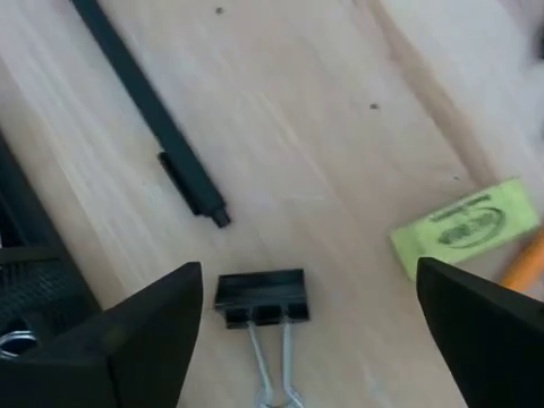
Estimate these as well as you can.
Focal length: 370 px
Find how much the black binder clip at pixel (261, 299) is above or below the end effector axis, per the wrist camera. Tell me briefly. Looks like 0.7 inches down.
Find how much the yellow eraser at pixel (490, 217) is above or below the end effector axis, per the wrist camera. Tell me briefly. Looks like 0.3 inches up.
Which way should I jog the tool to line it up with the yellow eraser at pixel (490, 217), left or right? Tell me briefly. That's right.
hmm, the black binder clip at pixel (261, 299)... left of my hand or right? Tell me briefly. Should be left.
